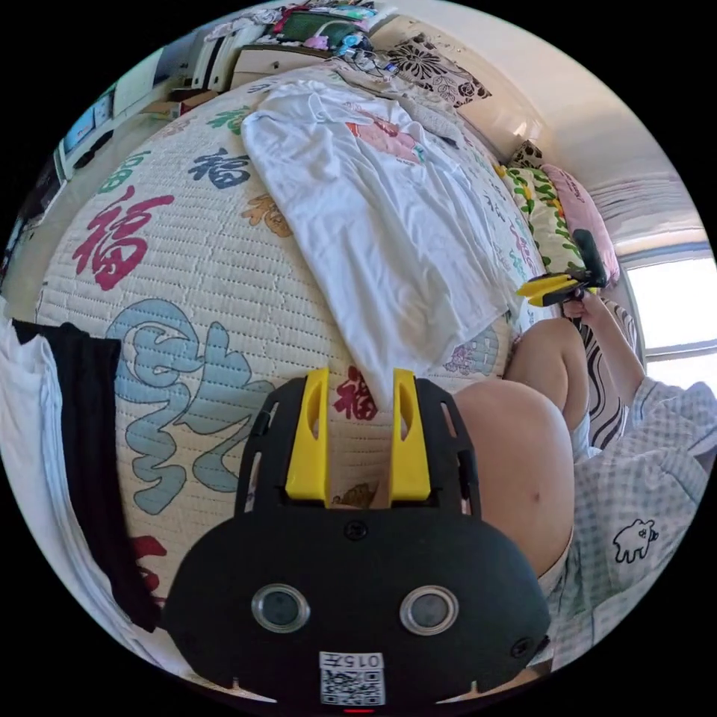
<question>Which is closer to the camera if you compare point (240, 221) and point (184, 406)?</question>
<answer>point (184, 406)</answer>
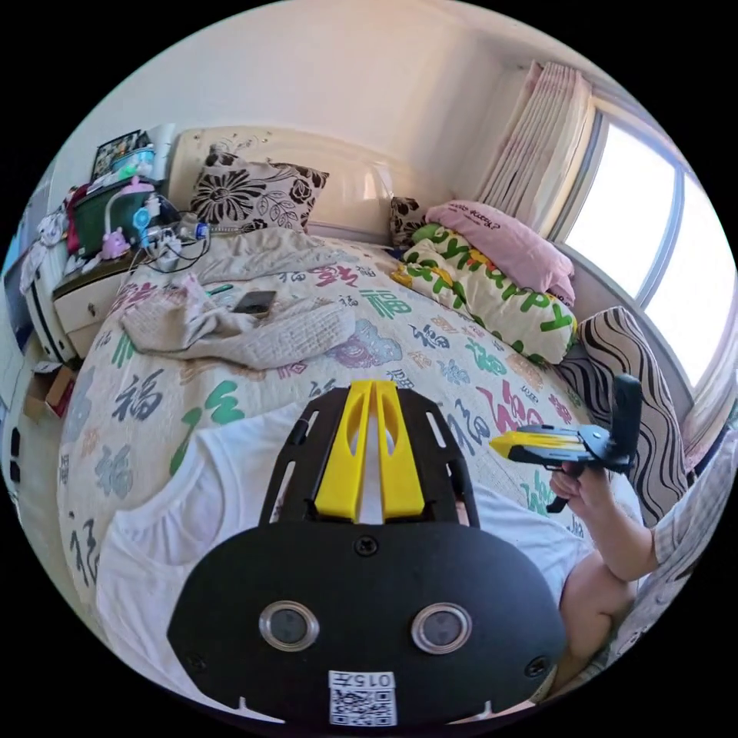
<question>Which is closer to the camera if you compare point (325, 338) and point (403, 231)?</question>
<answer>point (325, 338)</answer>
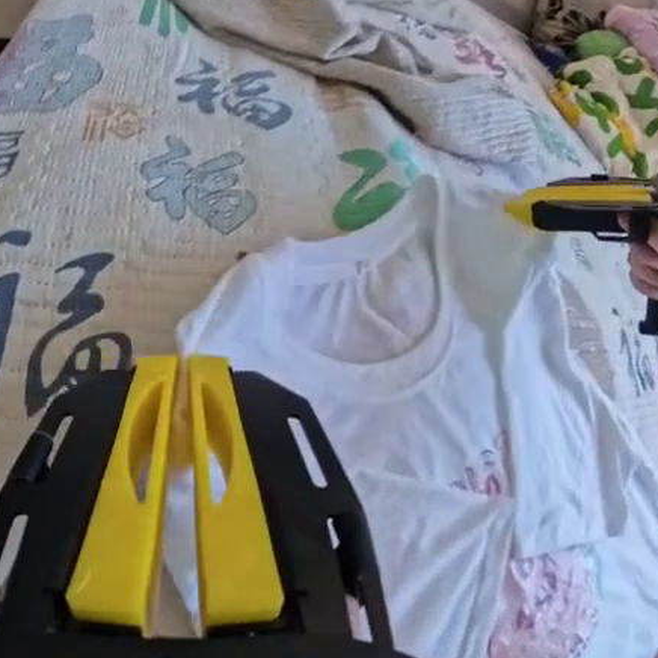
<question>Which is closer to the camera if you compare point (387, 76) and point (326, 236)?</question>
<answer>point (326, 236)</answer>
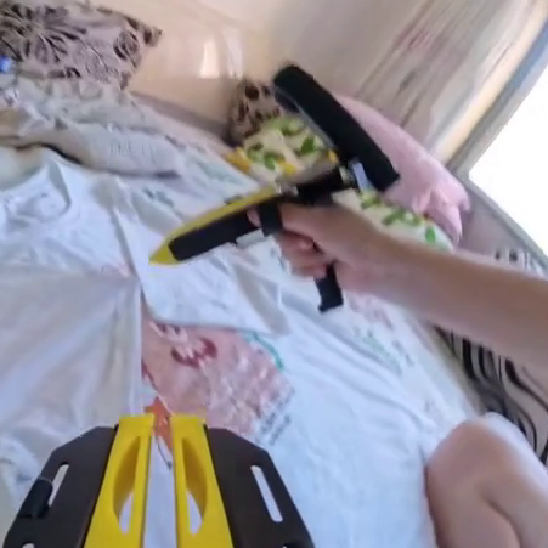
<question>Which is closer to the camera if you compare point (254, 260) and point (278, 417)?</question>
<answer>point (278, 417)</answer>
